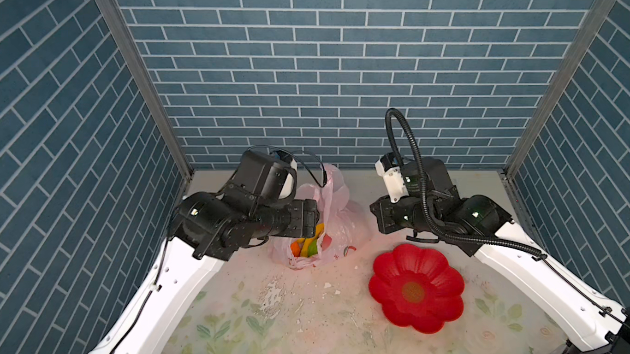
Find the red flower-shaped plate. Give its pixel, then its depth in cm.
(417, 288), 94.7 cm
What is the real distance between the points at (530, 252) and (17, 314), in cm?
84.8
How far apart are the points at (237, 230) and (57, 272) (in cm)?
52.8
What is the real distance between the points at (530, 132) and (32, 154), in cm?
130.4
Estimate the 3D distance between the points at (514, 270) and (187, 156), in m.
1.12
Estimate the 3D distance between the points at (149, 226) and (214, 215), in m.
0.76
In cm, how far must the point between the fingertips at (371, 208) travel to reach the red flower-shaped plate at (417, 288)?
34.5
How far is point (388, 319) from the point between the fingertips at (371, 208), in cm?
30.2
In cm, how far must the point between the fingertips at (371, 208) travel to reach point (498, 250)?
31.1
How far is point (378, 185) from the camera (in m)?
1.20
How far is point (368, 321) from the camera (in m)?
0.89
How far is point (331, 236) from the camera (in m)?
0.89
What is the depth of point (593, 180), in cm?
87.7
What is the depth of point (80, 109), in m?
0.74
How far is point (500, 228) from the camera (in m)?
0.48
